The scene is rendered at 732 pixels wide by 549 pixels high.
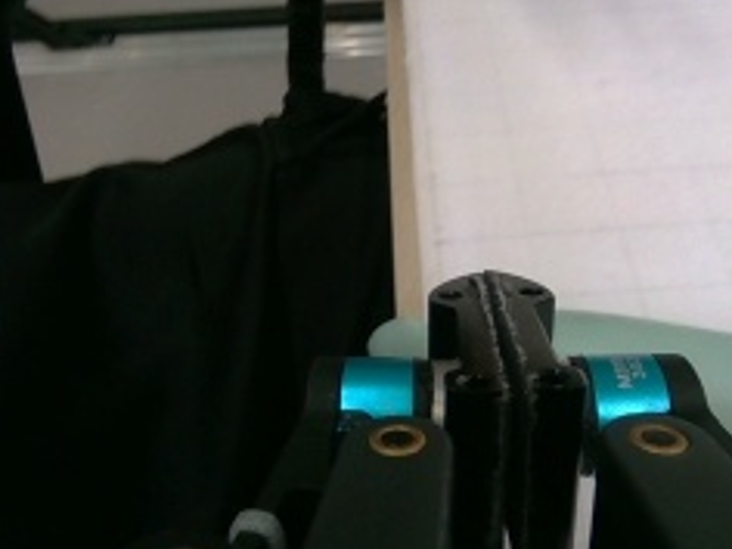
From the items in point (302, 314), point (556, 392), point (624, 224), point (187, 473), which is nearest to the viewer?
point (556, 392)

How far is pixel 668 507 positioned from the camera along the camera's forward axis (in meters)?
0.06

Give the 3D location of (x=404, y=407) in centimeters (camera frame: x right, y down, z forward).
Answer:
(0.5, 1.7, 8.5)

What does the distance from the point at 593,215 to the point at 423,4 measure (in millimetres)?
116

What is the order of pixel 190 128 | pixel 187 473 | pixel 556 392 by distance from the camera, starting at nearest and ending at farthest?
1. pixel 556 392
2. pixel 187 473
3. pixel 190 128

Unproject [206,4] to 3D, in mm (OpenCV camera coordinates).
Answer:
(-326, -556, 1443)

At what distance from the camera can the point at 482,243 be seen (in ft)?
0.57

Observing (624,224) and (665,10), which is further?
(665,10)

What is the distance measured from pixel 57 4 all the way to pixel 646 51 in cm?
156.6

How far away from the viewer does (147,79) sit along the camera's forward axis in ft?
4.37

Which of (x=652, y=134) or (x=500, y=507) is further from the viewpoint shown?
(x=652, y=134)

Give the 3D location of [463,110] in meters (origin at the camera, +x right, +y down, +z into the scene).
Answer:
(0.030, -0.050, 0.207)

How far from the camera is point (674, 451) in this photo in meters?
0.07

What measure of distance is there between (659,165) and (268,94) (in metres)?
1.15

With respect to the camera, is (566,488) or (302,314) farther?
(302,314)

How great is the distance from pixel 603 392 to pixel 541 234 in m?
0.10

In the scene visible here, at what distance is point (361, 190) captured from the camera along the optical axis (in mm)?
281

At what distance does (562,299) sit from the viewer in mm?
159

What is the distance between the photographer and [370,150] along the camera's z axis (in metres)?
0.29

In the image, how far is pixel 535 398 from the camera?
0.07 m

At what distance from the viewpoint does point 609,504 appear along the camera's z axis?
0.220 feet

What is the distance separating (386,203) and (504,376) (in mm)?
200

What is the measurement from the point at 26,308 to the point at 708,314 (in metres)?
0.21
